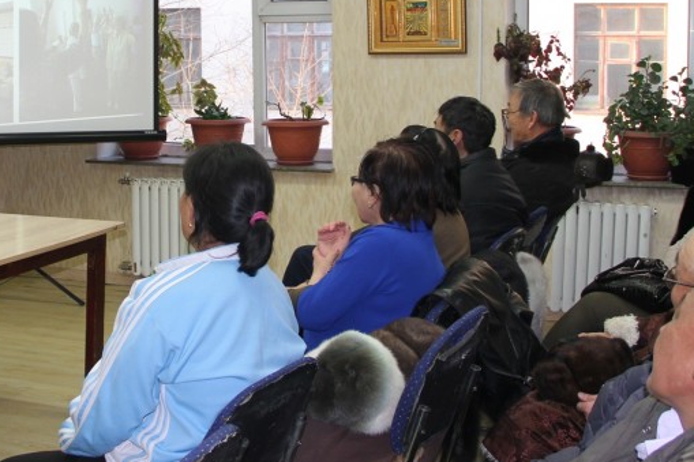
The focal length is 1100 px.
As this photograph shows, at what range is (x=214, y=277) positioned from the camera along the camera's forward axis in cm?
209

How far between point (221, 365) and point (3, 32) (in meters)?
4.07

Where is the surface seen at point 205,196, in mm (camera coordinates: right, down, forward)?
(-278, -67, 2148)

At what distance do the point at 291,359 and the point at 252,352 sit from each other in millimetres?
164

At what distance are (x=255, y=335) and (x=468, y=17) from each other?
381cm

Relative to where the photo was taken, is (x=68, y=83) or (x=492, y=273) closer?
(x=492, y=273)

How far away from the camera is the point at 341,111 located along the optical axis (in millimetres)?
5966

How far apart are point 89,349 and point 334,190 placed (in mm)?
1948

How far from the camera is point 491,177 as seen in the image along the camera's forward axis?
155 inches

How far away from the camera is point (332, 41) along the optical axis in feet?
19.5

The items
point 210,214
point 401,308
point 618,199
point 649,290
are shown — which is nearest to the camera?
point 210,214

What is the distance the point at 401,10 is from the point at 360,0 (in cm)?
24

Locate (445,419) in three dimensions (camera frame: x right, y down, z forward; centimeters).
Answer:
(22, 43, 262)

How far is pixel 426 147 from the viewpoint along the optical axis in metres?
3.21

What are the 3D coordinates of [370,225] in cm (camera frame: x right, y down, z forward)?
(6, -2, 308)

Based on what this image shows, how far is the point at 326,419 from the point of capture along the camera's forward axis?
2430 mm

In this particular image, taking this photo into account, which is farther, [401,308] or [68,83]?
[68,83]

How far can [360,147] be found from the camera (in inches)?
234

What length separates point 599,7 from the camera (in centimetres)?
576

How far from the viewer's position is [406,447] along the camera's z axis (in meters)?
2.48

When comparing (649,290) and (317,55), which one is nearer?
(649,290)

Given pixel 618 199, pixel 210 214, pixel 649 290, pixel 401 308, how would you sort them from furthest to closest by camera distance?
pixel 618 199
pixel 649 290
pixel 401 308
pixel 210 214

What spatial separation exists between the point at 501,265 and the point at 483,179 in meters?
0.63
